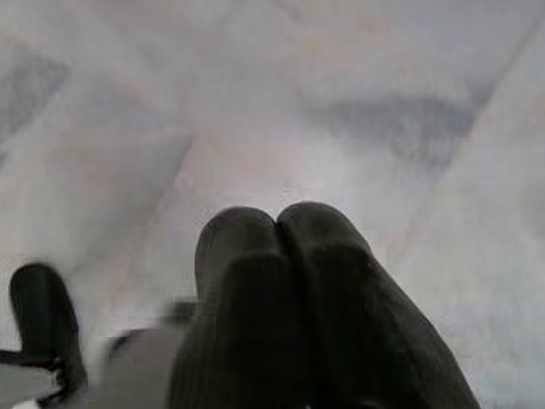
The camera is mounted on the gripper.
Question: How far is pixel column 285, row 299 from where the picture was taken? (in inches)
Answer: 2.6 in

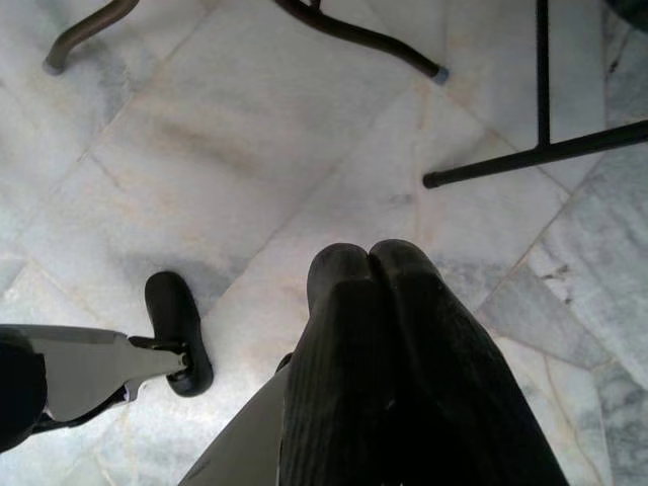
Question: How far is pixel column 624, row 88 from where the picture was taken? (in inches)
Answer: 26.2 in

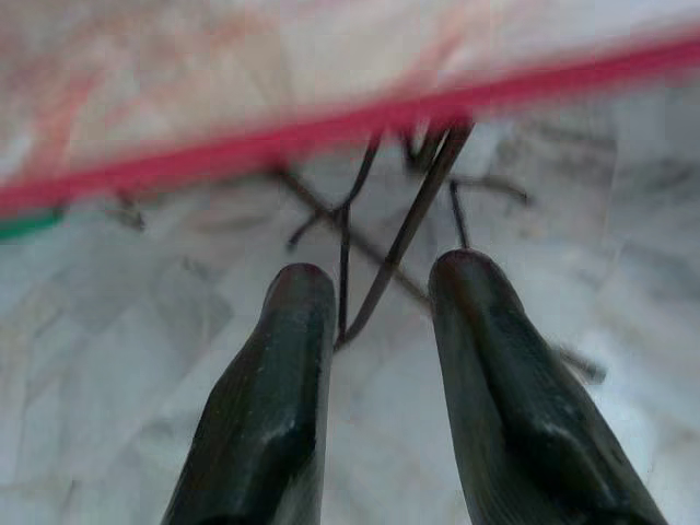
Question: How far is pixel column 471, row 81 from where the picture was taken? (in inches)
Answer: 6.8 in

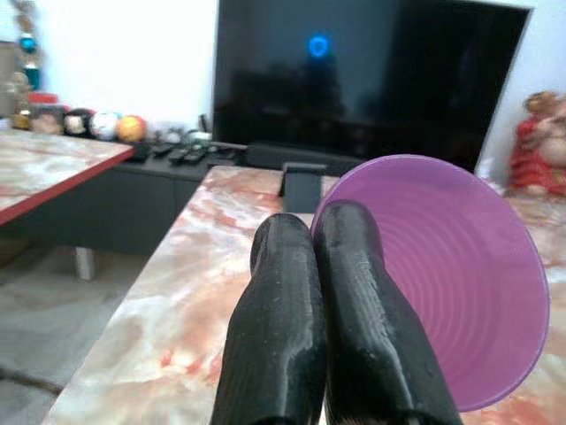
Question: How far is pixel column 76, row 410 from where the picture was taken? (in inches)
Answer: 9.5 in

